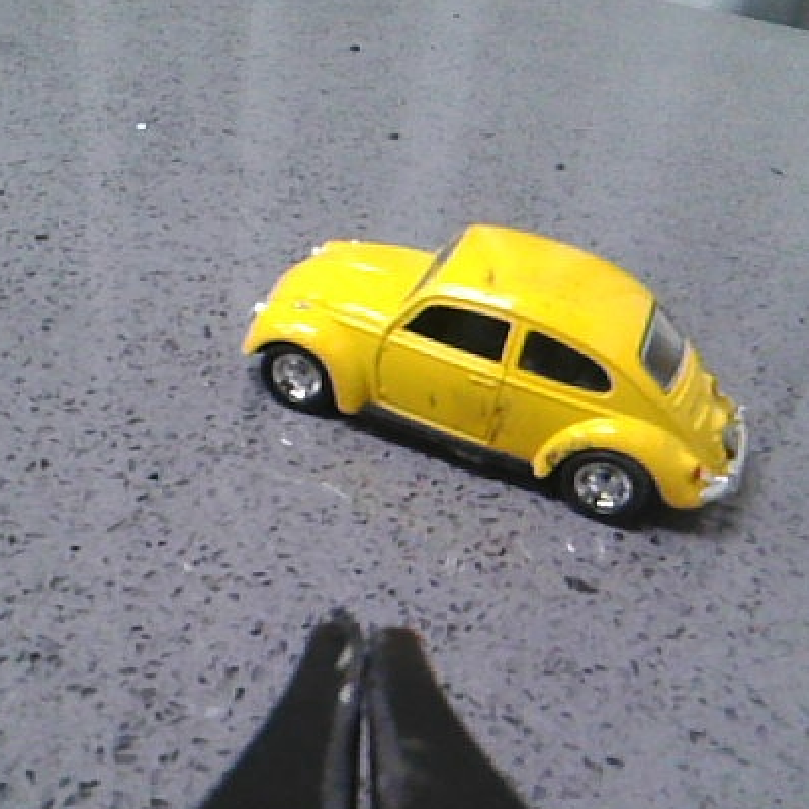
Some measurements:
### How wide must the gripper open to fit around the yellow beetle?
Something like 4.8cm.

### What's the overall length of the yellow beetle?
My estimate is 10.6cm.

### How far does the yellow beetle lie from the point of view of this shot?
It's 19.8cm away.

